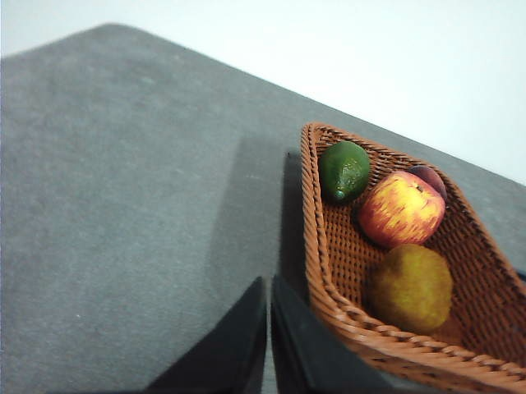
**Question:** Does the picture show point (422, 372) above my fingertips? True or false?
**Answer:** false

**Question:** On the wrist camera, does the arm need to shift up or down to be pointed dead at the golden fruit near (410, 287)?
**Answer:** down

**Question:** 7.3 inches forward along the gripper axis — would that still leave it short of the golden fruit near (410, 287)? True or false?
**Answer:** false

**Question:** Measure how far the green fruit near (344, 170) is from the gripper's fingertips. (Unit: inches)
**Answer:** 10.4 inches

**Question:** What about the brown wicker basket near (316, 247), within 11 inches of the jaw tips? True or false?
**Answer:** true

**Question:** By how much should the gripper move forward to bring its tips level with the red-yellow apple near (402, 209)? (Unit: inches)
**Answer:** 7.9 inches

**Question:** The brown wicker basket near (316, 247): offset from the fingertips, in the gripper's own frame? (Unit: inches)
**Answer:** right by 1.2 inches; down by 1.8 inches; forward by 4.5 inches

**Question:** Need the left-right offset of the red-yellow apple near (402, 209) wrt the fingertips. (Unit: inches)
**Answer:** right by 4.6 inches

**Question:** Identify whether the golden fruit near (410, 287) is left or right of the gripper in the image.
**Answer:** right

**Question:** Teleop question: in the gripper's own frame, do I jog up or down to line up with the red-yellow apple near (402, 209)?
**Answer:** down

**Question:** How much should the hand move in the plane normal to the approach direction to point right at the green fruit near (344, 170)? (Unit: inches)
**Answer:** right by 2.9 inches; down by 1.3 inches

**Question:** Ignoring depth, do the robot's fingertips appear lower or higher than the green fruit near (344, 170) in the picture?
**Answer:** lower

